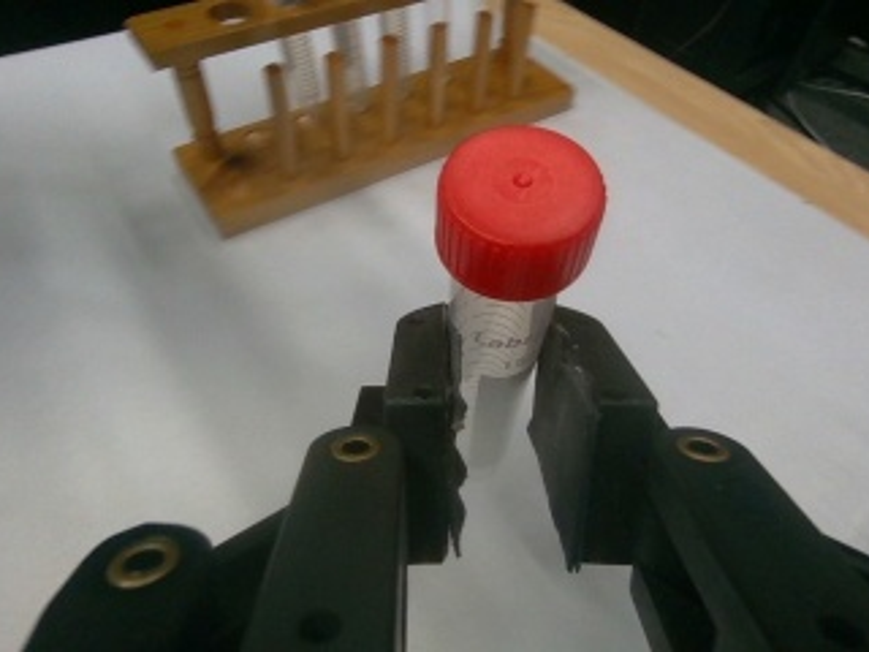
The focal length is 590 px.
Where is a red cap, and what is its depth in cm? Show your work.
Location: (520, 207)
Endpoints: (510, 299), (529, 126)
Size in the image = √((529 - 510)² + (299 - 126)²) = 174 px
True size ≈ 2.0 cm
Distance = focal length × true size / size in the image = 590 × 2.0 / 174 = 6.8 cm
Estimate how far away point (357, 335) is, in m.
0.27
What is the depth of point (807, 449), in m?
0.24
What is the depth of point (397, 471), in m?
0.07
